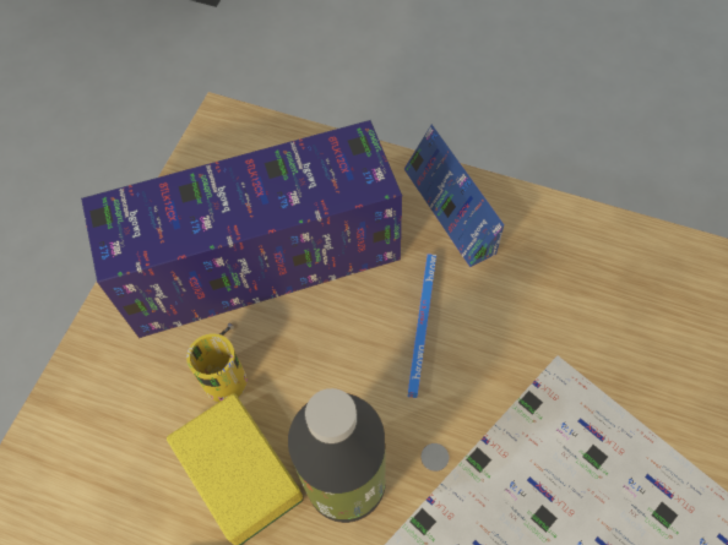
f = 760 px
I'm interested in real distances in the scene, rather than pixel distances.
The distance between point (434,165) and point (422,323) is 16 centimeters.
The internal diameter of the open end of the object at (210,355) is 3 centimeters.
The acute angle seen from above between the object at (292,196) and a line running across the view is 18 degrees.
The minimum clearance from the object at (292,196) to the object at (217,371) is 5 centimeters.
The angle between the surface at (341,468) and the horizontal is 62 degrees.
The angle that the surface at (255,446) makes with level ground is 0 degrees.
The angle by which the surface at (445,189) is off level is 61 degrees.
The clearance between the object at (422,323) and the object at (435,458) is 4 centimeters.
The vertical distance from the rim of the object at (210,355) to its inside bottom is 6 centimeters.
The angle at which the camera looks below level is 62 degrees.
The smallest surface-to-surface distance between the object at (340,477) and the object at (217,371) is 9 centimeters.
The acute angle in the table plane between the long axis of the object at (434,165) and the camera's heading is 25 degrees.
